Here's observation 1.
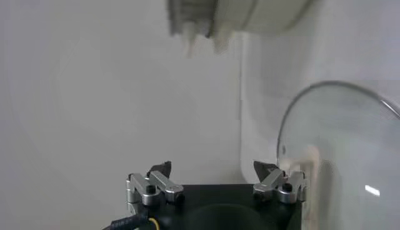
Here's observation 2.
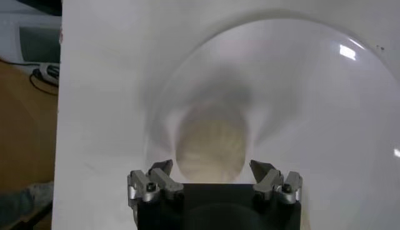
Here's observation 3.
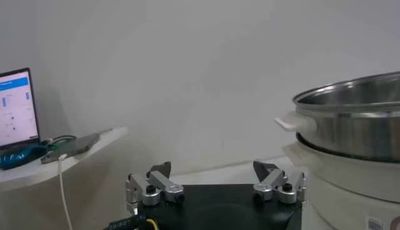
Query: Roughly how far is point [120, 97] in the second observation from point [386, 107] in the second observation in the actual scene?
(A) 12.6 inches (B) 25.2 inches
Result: (A) 12.6 inches
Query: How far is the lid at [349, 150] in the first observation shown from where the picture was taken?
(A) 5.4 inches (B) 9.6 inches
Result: (B) 9.6 inches
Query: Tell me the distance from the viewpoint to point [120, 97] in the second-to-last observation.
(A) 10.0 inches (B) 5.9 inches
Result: (A) 10.0 inches
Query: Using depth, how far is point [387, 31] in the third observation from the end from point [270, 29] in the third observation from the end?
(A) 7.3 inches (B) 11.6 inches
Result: (A) 7.3 inches
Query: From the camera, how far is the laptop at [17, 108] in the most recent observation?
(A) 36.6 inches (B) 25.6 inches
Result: (B) 25.6 inches
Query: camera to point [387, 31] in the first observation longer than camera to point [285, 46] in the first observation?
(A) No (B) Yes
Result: (A) No
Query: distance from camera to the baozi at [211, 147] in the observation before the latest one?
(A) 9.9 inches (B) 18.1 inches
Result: (A) 9.9 inches
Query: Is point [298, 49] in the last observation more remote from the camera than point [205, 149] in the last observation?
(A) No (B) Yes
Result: (A) No
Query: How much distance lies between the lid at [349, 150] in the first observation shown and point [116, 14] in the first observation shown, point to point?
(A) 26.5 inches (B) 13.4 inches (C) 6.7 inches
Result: (A) 26.5 inches
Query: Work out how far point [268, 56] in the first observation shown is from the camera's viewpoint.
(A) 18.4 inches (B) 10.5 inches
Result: (A) 18.4 inches
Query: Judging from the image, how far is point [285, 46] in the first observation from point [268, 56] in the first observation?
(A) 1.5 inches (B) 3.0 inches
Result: (B) 3.0 inches
